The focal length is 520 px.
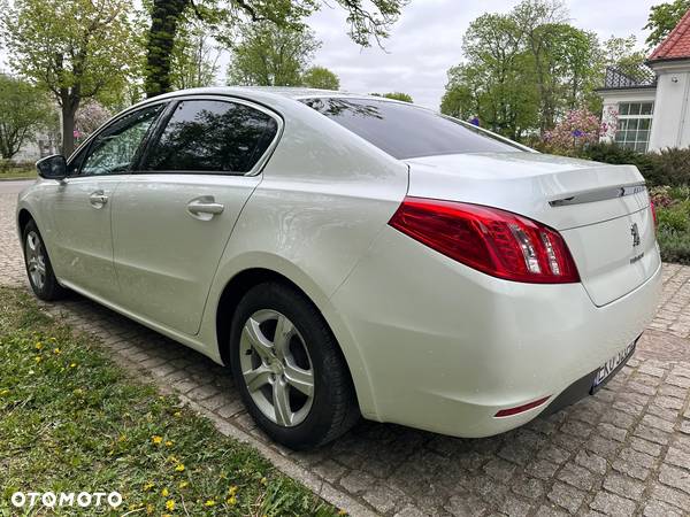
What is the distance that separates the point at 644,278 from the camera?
2197mm

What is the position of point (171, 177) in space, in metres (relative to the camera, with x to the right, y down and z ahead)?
(-0.92, -0.43, 2.78)

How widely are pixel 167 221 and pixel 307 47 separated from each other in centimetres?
4754

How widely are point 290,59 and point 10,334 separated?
150 feet

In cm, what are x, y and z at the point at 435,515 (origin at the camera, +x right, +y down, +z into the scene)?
(34, 97, 197)

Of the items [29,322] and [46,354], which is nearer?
[46,354]

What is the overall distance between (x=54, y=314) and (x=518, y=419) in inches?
148

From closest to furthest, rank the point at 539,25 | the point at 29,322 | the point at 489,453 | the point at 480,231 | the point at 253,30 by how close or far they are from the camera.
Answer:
1. the point at 480,231
2. the point at 489,453
3. the point at 29,322
4. the point at 253,30
5. the point at 539,25

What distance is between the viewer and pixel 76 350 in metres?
3.31

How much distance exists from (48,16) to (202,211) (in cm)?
2420

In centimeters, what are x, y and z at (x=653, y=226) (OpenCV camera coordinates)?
(147, -15, 249)

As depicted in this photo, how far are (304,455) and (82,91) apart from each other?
26541 millimetres

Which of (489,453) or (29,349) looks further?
(29,349)

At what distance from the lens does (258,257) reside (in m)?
2.20

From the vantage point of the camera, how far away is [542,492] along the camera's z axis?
6.88ft

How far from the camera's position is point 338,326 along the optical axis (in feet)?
6.39

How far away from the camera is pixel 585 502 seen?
2.04 metres

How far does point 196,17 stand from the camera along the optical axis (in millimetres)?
9289

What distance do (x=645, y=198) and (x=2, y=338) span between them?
397cm

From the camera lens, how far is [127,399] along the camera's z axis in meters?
2.75

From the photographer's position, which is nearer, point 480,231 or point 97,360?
point 480,231

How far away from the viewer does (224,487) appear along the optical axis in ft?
6.82

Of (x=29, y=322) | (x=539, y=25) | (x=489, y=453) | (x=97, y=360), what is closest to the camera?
(x=489, y=453)
